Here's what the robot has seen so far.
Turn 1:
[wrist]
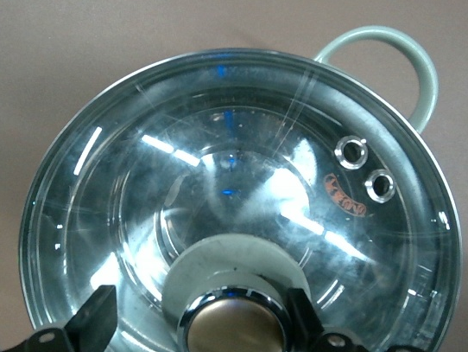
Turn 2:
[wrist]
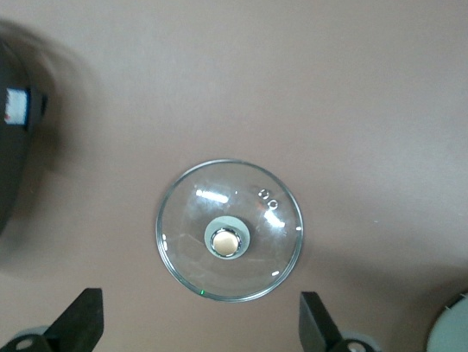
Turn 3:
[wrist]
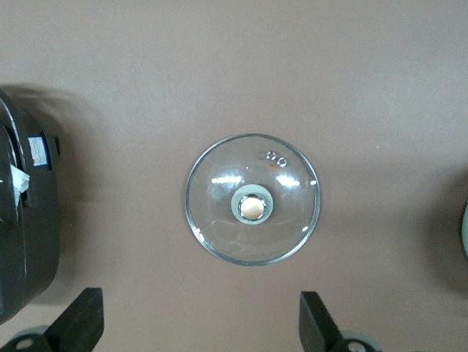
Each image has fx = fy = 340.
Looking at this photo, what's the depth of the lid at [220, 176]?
601 mm
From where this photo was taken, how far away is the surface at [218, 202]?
608 mm
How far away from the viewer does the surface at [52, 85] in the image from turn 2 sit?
536 mm
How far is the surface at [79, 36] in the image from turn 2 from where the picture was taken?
523 mm
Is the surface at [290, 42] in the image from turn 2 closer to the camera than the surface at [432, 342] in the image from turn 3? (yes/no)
yes
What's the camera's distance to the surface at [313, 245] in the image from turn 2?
551 mm
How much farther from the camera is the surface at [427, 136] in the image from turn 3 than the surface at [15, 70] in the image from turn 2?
137 mm
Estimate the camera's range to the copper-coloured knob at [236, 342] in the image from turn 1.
130 mm
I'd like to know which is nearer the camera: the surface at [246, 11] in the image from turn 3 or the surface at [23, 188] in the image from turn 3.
the surface at [23, 188] in the image from turn 3
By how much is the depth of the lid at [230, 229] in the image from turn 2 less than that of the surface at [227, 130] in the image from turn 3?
83 mm
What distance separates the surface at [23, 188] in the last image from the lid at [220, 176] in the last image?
309 mm
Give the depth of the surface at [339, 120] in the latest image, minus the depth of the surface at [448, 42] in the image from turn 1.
295 mm
